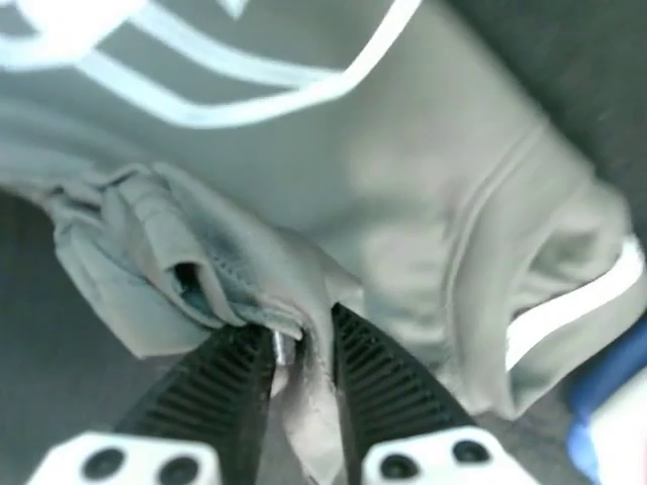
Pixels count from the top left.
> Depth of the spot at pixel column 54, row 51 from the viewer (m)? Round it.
That's 0.13 m.
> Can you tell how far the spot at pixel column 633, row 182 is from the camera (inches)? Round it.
Depth: 6 in.
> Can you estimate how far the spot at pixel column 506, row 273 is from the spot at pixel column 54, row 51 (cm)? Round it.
Somewhere around 15 cm.
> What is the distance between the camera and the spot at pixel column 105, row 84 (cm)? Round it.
Approximately 13 cm.
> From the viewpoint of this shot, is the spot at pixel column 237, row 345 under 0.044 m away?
no
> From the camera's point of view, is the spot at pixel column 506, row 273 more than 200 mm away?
no
